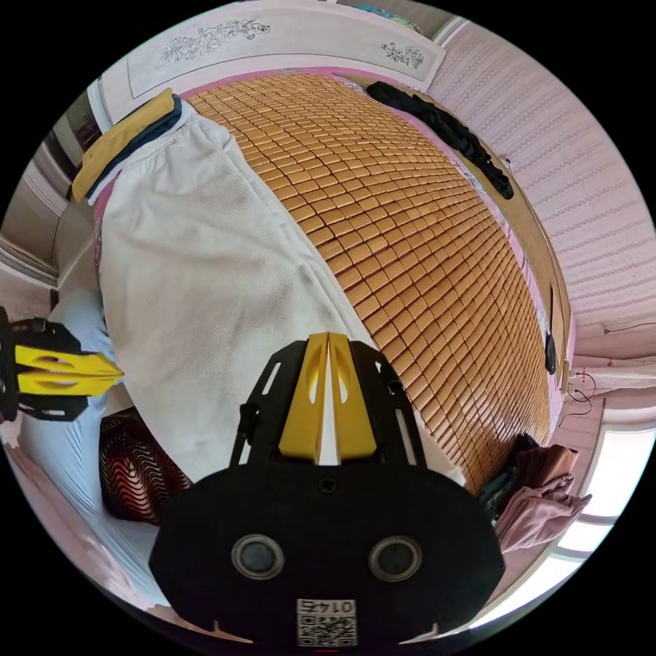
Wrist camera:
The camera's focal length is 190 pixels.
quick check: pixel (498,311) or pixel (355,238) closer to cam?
pixel (355,238)
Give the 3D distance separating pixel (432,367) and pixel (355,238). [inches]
about 10.0 inches
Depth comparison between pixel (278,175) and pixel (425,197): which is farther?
pixel (425,197)
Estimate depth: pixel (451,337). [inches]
about 12.8 inches
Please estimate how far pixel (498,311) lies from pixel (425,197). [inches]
about 13.3 inches
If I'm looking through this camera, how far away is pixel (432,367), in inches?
about 12.1 inches
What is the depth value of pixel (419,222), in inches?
about 13.0 inches
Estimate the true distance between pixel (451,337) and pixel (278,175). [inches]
about 17.1 inches
